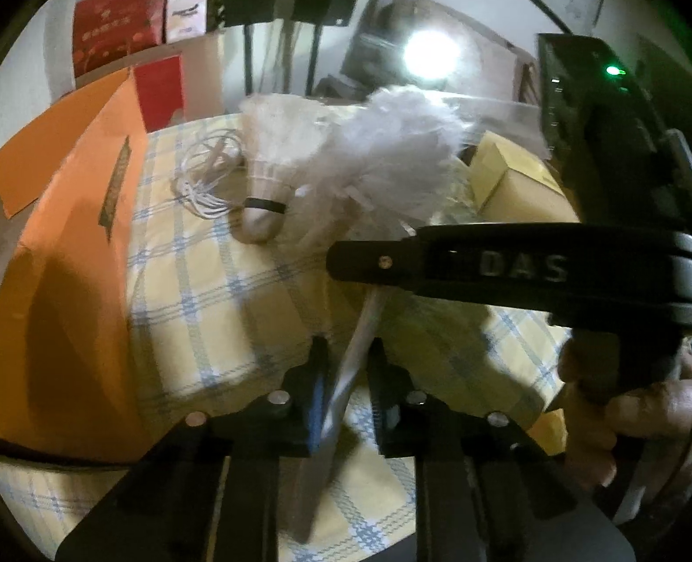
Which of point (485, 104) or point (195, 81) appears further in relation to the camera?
point (195, 81)

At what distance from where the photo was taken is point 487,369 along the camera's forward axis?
0.473ft

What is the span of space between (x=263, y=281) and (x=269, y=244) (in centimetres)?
2.9

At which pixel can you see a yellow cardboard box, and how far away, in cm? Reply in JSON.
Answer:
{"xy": [515, 187], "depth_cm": 17.0}

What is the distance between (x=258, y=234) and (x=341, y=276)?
0.076 m

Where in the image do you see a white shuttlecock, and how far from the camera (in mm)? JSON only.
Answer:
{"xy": [273, 161], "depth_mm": 144}

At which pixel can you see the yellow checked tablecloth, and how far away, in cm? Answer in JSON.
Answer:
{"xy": [207, 311], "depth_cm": 13.6}

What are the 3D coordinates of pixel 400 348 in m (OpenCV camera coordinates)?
(0.030, 0.037, 0.144)

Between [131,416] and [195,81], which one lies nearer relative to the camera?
[131,416]

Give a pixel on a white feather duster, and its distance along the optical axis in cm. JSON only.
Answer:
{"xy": [392, 139], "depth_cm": 13.5}

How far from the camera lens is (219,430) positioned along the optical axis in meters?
0.066

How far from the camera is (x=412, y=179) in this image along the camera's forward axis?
5.03 inches

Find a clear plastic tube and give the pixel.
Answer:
[498, 113]

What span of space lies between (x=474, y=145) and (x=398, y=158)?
0.651 feet

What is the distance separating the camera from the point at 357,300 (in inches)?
6.20

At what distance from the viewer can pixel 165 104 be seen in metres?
0.377

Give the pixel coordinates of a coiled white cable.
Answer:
[203, 179]

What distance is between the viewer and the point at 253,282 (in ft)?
0.497

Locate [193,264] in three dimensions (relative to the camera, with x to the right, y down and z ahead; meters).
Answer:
(-0.095, -0.010, 0.150)

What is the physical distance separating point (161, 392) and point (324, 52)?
3.794ft

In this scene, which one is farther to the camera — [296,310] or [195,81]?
[195,81]

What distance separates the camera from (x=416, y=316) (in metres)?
0.158

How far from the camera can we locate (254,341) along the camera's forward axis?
132mm
